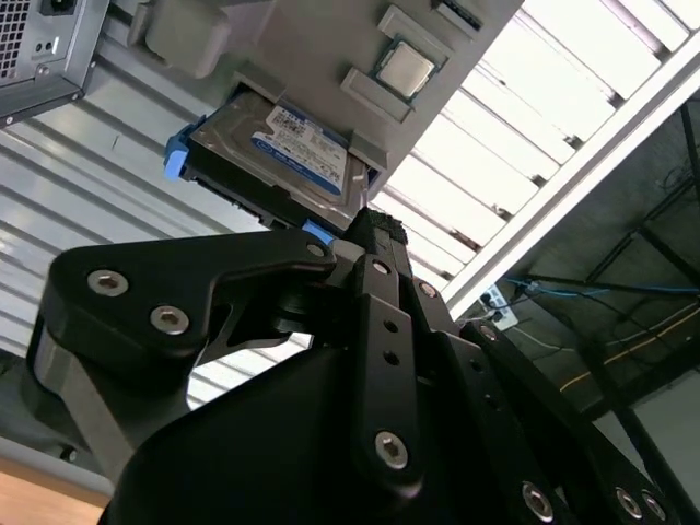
farther target (pixel (686, 185), pixel (371, 342)): Pixel (686, 185)
pixel (504, 400) camera depth: 8.3 cm
depth to pixel (194, 278): 8.4 cm
pixel (513, 468) depth value: 6.7 cm
camera depth of pixel (687, 123): 109.4 cm
